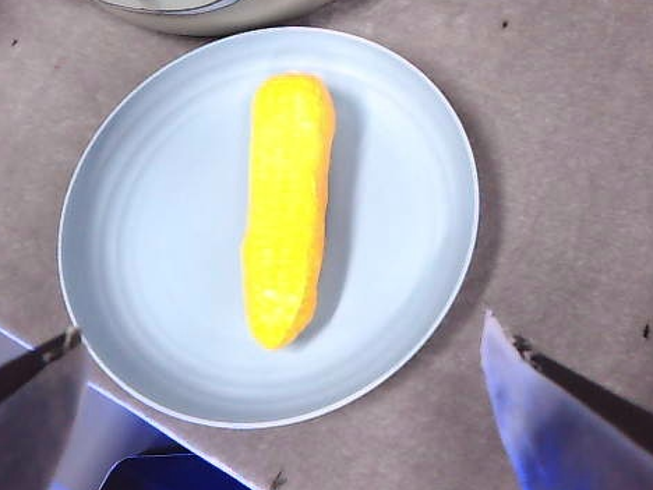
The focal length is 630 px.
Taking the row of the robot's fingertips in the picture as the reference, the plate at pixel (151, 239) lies above it.
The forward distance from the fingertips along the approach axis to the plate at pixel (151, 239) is 18 cm.
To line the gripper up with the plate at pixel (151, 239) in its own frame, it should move 7 cm left and 5 cm down.
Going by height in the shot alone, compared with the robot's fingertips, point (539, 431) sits lower.
